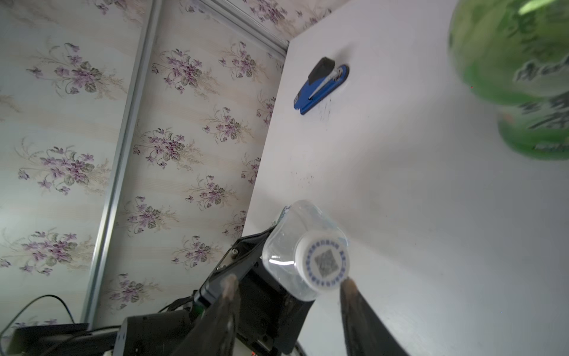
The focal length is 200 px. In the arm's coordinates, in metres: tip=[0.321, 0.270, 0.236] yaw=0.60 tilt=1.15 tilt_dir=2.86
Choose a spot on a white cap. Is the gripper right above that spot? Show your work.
White cap: pixel (325, 262)
Going straight down, the gripper lands at: (458, 267)
Gap right in the picture ≈ -0.003 m
Gap up in the picture ≈ 0.012 m
Picture right, in the arm's axes = (cos(yaw), sin(yaw)) = (cos(0.60), sin(0.60)) = (0.825, 0.565)
Picture up, in the arm's axes = (-sin(yaw), cos(yaw)) = (-0.565, 0.825)
Move = gap right × picture right + gap up × picture up = -0.003 × (0.825, 0.565) + 0.012 × (-0.565, 0.825) = (-0.009, 0.008) m
Target = tip + move = (0.321, 0.270) + (-0.009, 0.008) = (0.312, 0.278) m
Length of the move = √((-0.009)² + 0.008²) = 0.012 m
Lined up (within 0.02 m)? 0.012 < 0.02, so yes
